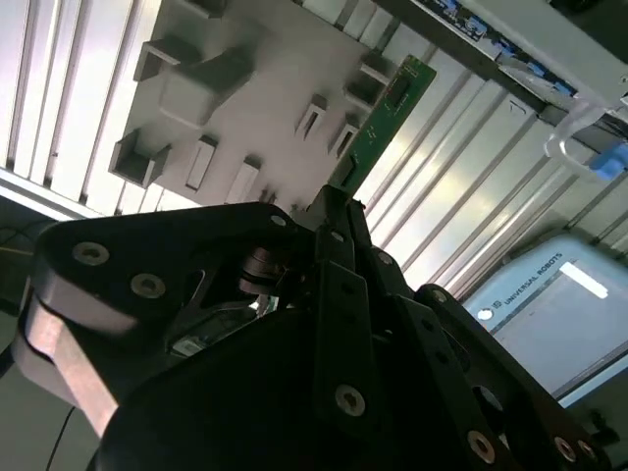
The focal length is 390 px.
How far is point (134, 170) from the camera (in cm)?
37.5
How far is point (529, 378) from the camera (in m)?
0.101
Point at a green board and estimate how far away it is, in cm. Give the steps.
Location: (397, 100)
Edges: (338, 188), (423, 63)
Apparent span = √((423 − 338)² + (188 − 63)²) = 151 px
Physical span ≈ 6.2 cm
Distance = focal length × physical span ÷ apparent span = 390 × 6.2 ÷ 151 = 16.0 cm
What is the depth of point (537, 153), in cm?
37.9
